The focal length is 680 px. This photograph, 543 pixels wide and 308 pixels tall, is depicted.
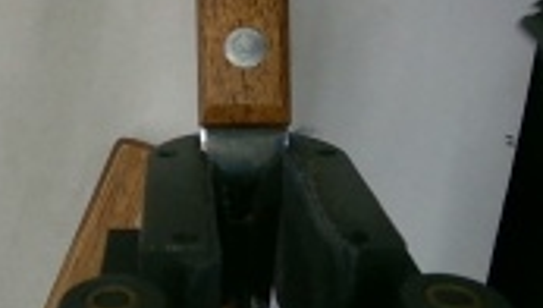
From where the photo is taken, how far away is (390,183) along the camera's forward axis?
176mm

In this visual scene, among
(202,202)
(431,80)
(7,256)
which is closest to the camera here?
(202,202)

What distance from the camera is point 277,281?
9.9 centimetres

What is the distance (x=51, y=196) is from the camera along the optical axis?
0.160 meters

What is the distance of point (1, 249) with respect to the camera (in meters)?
0.156

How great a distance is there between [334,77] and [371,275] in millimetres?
107

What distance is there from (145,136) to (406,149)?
66 millimetres

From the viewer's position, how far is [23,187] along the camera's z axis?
159 millimetres

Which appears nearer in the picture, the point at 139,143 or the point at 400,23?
the point at 139,143

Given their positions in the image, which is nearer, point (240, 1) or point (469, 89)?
point (240, 1)

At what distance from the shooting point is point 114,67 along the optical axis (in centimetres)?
16.6

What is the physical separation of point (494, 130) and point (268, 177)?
0.344ft

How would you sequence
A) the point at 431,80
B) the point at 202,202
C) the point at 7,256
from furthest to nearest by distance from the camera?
the point at 431,80 → the point at 7,256 → the point at 202,202

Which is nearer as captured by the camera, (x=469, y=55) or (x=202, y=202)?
(x=202, y=202)

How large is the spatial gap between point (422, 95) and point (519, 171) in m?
0.033

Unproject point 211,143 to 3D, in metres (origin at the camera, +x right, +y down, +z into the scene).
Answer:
(-0.008, -0.001, 0.093)

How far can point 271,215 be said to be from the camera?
97 mm

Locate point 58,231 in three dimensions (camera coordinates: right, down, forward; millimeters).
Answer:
(-51, 19, 159)

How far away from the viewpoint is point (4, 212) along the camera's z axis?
157 millimetres

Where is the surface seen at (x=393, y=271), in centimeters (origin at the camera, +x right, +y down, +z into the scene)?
(1.3, 1.3, 7.6)

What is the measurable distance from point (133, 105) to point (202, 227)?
0.310 ft

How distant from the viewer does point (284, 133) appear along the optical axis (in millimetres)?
93

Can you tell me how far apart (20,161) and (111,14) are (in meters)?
0.043
